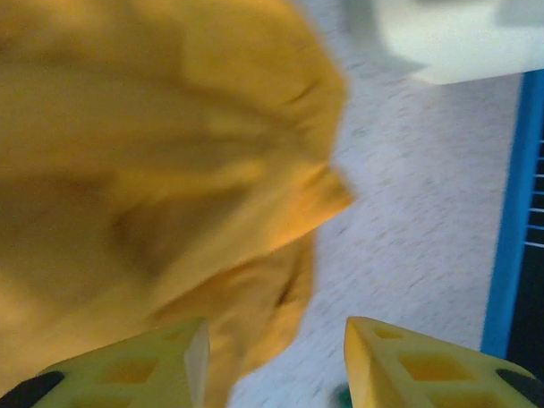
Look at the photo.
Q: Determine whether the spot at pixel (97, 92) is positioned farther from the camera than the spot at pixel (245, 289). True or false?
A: false
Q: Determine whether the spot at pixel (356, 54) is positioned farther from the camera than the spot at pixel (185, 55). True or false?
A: true
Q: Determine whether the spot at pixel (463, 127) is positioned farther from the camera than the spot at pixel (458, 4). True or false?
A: true
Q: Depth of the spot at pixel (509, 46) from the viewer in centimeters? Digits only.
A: 17.6
